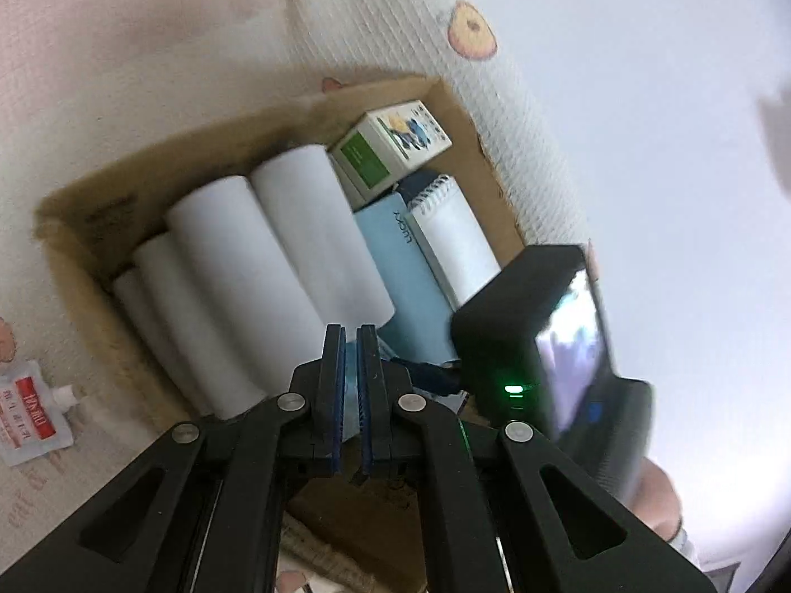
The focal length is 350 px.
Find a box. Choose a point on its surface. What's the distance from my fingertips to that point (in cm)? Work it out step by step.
Where the fingertips would meet: at (358, 336), depth ≈ 13.1 cm
Box: at (391, 141), depth ≈ 24.4 cm
Forward = object depth − fingertip depth = 24.4 − 13.1 = 11.3 cm
Right of the fingertips ≈ 2.4 cm
Down from the fingertips ≈ -11.2 cm
Distance = √(forward² + right² + down²) = √(11.3² + 2.4² + (-11.2)²) = 16.1 cm
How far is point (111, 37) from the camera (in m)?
0.222
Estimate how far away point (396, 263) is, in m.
0.256
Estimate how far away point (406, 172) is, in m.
0.246
